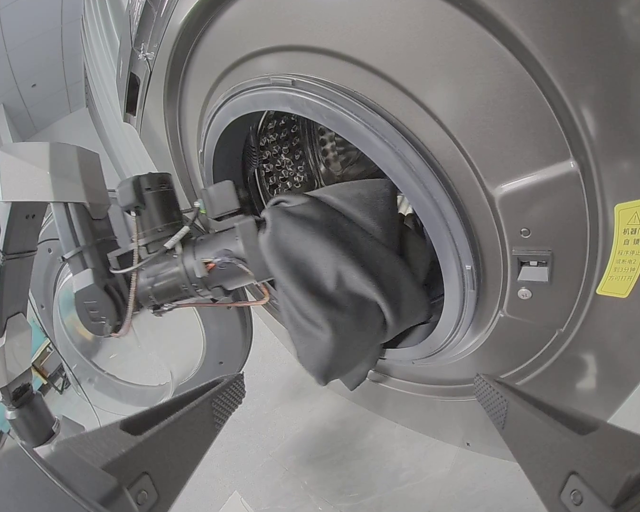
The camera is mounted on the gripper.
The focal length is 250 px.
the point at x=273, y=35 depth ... 4.6in.
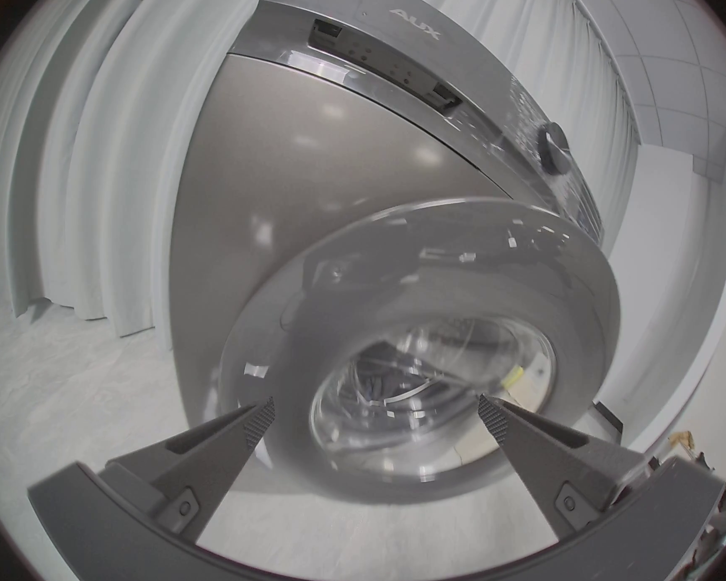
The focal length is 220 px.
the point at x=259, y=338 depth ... 6.0in.
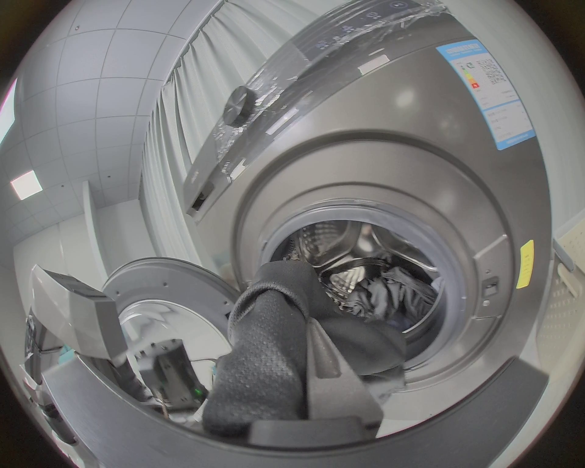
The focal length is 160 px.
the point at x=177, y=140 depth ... 46.4in.
